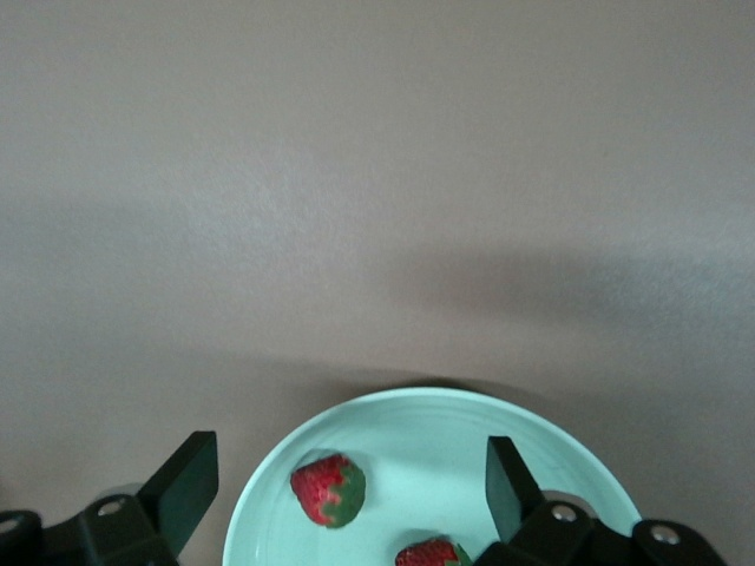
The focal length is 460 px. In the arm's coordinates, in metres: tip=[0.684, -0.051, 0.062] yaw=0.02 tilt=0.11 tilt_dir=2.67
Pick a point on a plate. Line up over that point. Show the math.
Plate: pixel (414, 419)
Where the gripper would land: (370, 415)
Error right in the image ≈ 0.021 m
Error up in the image ≈ -0.003 m
Image right, in the arm's axes = (cos(yaw), sin(yaw)) = (cos(0.02), sin(0.02)) = (1.000, 0.020)
Image up, in the arm's axes = (-sin(yaw), cos(yaw)) = (-0.020, 1.000)
Move = error right × image right + error up × image up = 0.021 × (1.000, 0.020) + (-0.003) × (-0.020, 1.000) = (0.021, -0.003) m
New position = tip + move = (0.684, -0.051) + (0.021, -0.003) = (0.705, -0.054) m
Distance to move = √(0.021² + (-0.003)²) = 0.021 m
Lined up before the move (within 0.02 m)? 0.021 ≥ 0.02, so no
